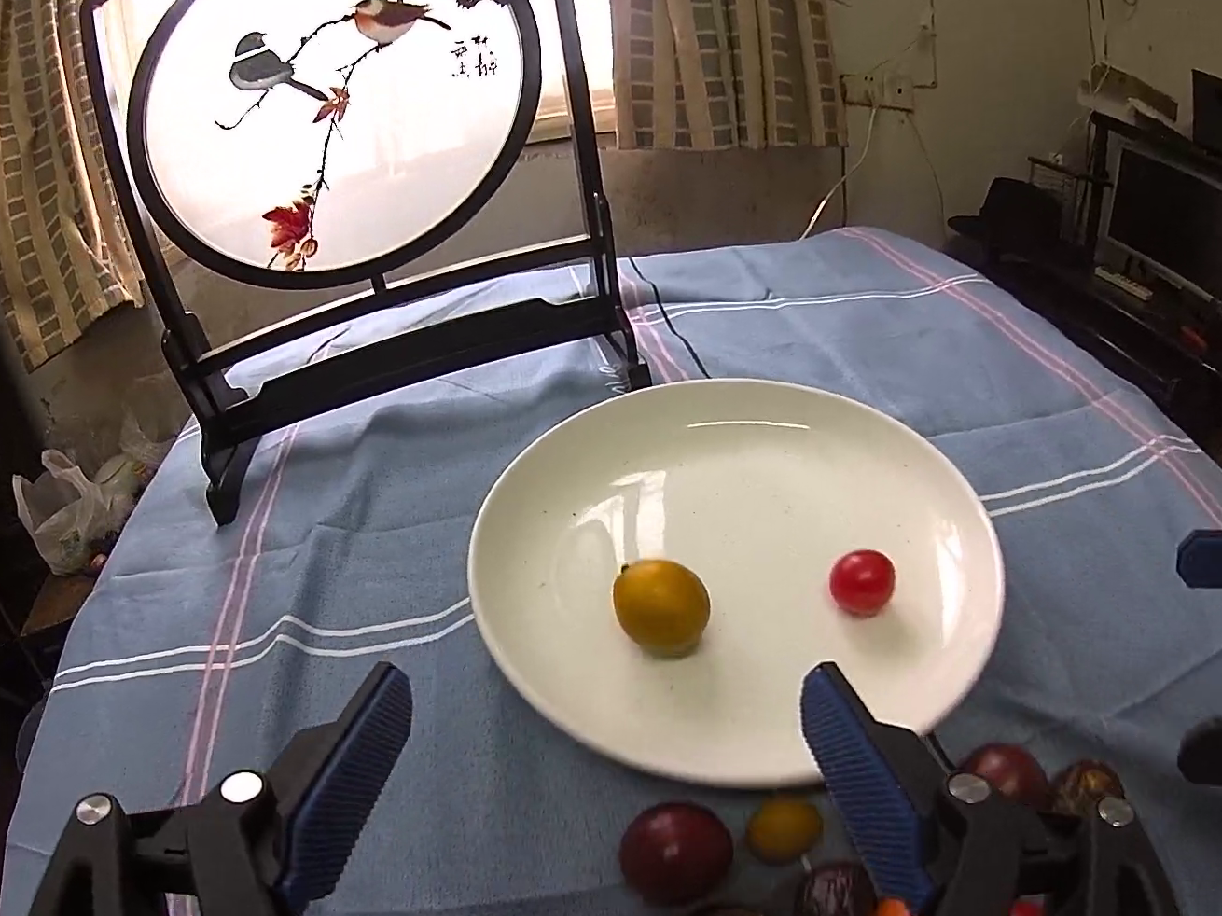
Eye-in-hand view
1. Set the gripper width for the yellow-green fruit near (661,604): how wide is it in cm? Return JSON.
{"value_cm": 4.0}
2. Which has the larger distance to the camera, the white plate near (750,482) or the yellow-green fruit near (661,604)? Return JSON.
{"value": "white plate"}
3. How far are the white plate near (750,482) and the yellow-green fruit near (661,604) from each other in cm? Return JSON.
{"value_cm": 12.4}
